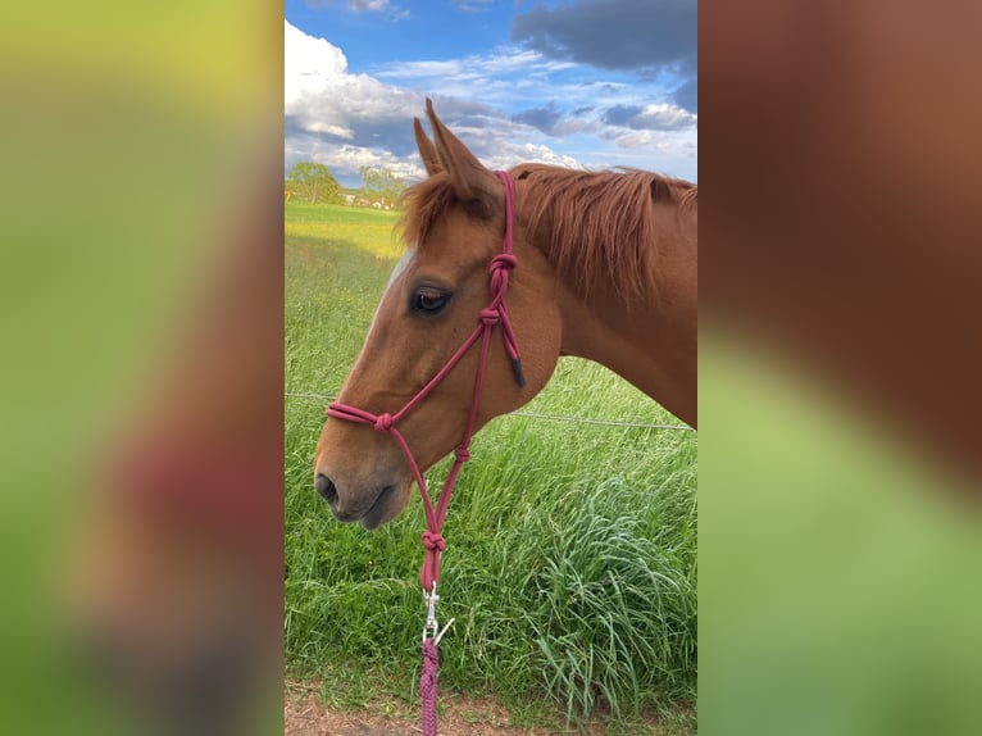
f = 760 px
What does the pink rope halter at pixel 462,449 measure lengthwise?

68 cm

the pink rope halter at pixel 462,449 how wide

31 cm

What distance is the horse at pixel 549,312 from the camera at?

128 cm

Camera distance of the pink rope halter at pixel 462,449?

130 cm

